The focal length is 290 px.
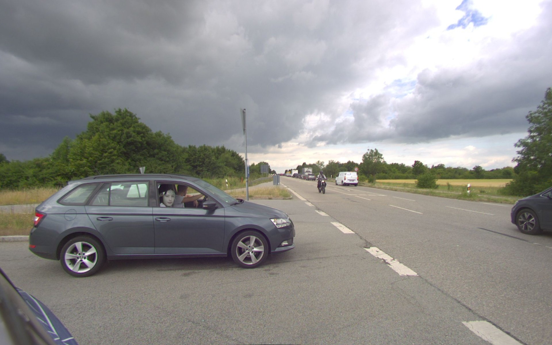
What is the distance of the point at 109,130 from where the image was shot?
33.7m

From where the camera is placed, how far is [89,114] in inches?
1425

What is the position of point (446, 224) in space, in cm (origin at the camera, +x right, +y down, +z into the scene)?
(532, 157, 874)

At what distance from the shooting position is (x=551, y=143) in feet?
64.6

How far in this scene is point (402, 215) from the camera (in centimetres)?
1067

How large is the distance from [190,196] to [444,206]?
13.4 metres

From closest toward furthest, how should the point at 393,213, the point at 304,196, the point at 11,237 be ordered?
the point at 11,237 → the point at 393,213 → the point at 304,196

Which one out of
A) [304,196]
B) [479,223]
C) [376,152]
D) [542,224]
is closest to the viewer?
[542,224]

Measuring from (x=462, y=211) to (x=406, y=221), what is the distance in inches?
189

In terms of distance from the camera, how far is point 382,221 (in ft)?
29.7

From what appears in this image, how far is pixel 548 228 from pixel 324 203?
343 inches

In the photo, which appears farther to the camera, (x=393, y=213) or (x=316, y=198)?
(x=316, y=198)

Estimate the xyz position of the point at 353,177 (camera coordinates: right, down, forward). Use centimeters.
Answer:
(1062, 79, 3731)

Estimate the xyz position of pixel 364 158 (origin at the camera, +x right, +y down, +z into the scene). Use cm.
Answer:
(1752, -234, 5383)

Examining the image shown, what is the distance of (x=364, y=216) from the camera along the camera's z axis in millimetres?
10346

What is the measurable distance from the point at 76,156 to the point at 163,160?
916 centimetres

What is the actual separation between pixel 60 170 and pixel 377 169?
48684 mm

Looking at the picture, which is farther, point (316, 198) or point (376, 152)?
point (376, 152)

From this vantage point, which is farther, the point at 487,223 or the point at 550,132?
the point at 550,132

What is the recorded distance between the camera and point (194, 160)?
4338cm

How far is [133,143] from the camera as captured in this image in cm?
3407

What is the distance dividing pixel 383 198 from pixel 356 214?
346 inches

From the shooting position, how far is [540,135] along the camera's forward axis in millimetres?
23286
